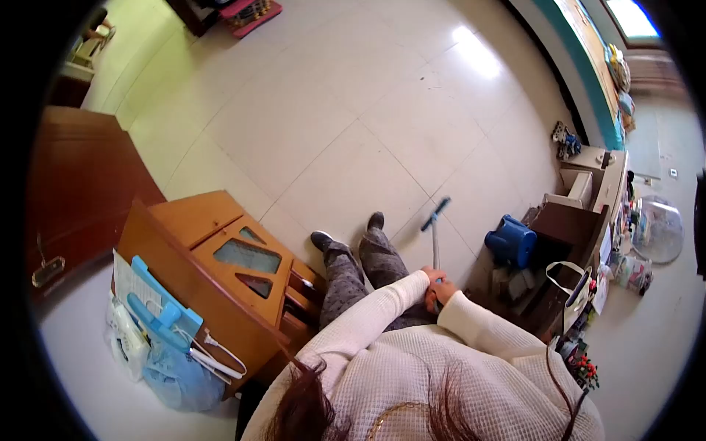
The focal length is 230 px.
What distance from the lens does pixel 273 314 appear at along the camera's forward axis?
1.871ft

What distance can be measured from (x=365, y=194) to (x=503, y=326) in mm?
950

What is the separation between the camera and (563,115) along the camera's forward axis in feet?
5.049

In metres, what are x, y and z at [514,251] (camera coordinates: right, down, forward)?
(0.942, 0.174, 1.253)

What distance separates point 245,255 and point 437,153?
1.102 meters

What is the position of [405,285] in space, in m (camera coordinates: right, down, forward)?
(0.070, 0.119, 0.429)

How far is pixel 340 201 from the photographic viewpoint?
1143 millimetres

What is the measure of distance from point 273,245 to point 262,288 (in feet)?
1.173

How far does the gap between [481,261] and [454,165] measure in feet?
2.458

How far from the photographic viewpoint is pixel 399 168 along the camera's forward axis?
1174 mm

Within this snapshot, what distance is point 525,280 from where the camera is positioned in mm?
1325

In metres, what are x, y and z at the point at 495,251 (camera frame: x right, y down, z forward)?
(0.861, 0.183, 1.370)

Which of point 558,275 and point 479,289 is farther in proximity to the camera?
point 479,289

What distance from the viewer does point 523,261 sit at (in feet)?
4.162

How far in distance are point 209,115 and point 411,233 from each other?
124.4 cm

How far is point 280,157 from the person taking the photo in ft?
3.264

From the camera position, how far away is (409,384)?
196 mm

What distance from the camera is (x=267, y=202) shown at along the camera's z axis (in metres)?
1.040

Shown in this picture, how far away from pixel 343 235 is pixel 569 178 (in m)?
2.315

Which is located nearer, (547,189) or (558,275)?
(558,275)
